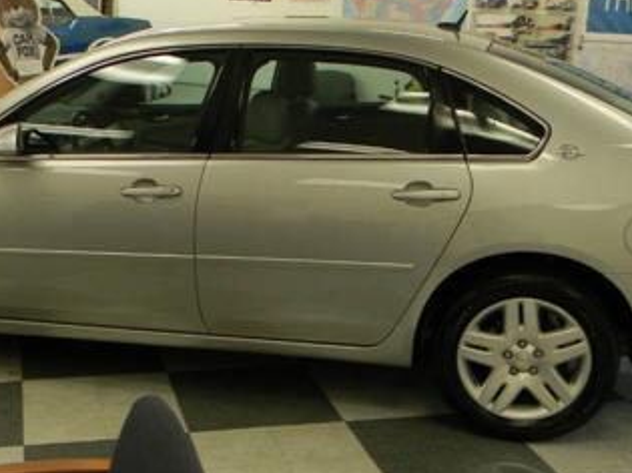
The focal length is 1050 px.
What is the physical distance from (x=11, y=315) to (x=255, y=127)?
3.85 ft

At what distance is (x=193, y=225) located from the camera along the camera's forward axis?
359cm

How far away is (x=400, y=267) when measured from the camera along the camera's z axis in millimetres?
3517

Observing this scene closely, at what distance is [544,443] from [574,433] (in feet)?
0.52

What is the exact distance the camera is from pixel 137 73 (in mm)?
3746

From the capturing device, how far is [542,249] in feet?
11.3

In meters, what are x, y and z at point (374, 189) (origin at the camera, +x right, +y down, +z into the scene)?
(0.19, -0.15, 3.49)

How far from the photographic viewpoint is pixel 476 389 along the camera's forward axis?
359 cm

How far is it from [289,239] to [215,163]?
1.22 ft

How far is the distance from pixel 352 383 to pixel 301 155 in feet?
3.33

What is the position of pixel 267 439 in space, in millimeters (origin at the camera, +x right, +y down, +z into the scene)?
(-167, 706, 3596)

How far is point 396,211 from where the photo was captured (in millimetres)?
3476

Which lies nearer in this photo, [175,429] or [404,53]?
[175,429]

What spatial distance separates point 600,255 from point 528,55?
2.74 feet

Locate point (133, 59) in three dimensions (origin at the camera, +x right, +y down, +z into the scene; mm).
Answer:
(-650, -630, 3724)

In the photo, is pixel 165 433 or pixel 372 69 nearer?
pixel 165 433

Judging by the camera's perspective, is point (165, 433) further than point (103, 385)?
No

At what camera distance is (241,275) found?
3.62m

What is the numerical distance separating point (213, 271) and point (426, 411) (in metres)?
0.95

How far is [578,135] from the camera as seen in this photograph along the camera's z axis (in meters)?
3.48

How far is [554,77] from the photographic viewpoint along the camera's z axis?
3.62 metres
